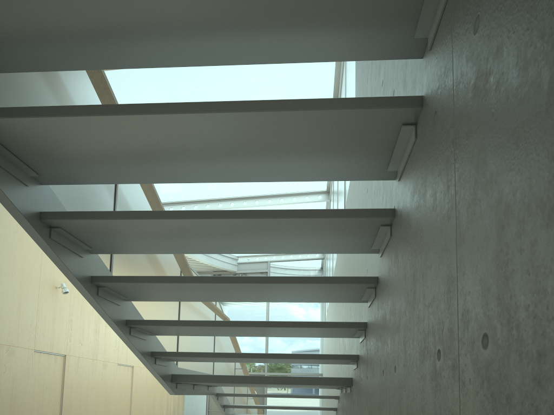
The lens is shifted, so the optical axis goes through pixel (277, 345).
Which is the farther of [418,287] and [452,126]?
[418,287]

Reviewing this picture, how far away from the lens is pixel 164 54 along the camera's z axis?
143 cm

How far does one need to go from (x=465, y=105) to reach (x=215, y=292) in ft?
5.87

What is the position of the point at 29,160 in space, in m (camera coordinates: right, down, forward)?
(-0.96, -0.72, 1.79)

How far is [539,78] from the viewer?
2.21 feet

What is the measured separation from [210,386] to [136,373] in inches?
267

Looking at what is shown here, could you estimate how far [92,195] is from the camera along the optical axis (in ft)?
8.20

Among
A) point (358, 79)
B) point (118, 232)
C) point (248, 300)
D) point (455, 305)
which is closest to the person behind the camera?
point (455, 305)

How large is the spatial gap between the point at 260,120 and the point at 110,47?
0.50 meters

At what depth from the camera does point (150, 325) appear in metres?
2.90

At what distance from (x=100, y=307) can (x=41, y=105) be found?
1014 millimetres

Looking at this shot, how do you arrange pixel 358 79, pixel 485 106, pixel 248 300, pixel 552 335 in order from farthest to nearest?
pixel 358 79 > pixel 248 300 > pixel 485 106 > pixel 552 335

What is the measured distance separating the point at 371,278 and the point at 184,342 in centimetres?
242

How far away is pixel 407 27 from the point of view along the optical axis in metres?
1.30

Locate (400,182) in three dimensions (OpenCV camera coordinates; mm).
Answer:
(474, -626, 1769)

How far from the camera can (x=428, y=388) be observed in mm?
1285

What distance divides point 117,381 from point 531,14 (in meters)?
10.6

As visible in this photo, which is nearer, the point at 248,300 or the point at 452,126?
the point at 452,126

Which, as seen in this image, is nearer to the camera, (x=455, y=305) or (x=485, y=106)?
(x=485, y=106)

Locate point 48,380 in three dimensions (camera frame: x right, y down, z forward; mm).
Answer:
(-3818, 589, 7677)

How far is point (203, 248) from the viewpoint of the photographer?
7.65 feet

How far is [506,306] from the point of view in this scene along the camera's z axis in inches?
30.5

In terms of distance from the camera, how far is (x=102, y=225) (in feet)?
6.68
